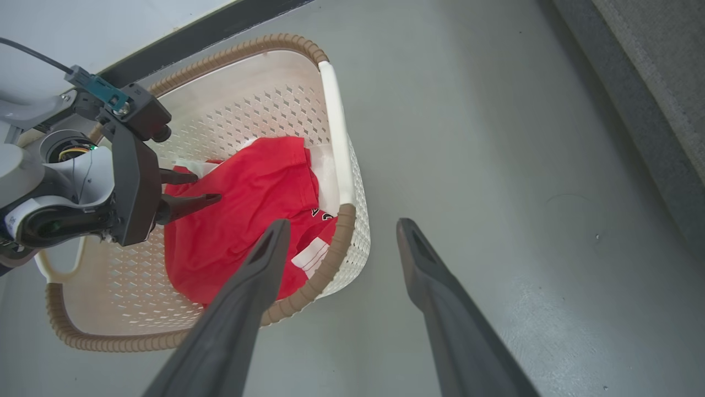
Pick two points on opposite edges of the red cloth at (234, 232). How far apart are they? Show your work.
True span ≈ 20.5 cm
Edges: (165, 261), (317, 199)
Apparent span = sqrt((317 - 165)^2 + (261 - 199)^2) = 164 px
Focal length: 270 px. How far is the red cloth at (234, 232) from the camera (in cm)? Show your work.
Depth = focal length * true span / apparent span = 270 * 20.5 / 164 = 33.8 cm
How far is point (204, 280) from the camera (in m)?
0.31
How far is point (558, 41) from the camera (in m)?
0.30
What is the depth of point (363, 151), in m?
0.35
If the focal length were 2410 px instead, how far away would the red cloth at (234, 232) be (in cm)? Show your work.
Depth = focal length * true span / apparent span = 2410 * 20.5 / 164 = 301.2 cm
